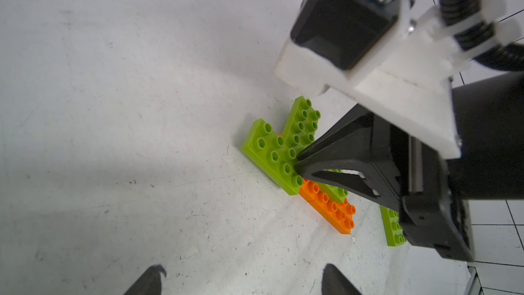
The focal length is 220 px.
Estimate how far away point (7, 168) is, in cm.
10.2
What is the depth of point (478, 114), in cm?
10.4
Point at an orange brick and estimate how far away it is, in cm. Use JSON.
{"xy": [337, 212], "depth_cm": 23.0}
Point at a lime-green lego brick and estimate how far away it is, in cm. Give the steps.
Location: (266, 149)
Endpoints: (249, 132), (302, 181)
Size in pixels = sqrt((302 - 249)^2 + (181 - 132)^2) = 72 px
True size: about 6.4 cm
Depth = focal length * true size / size in pixels = 220 * 6.4 / 72 = 19.6 cm
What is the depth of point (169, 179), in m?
0.147
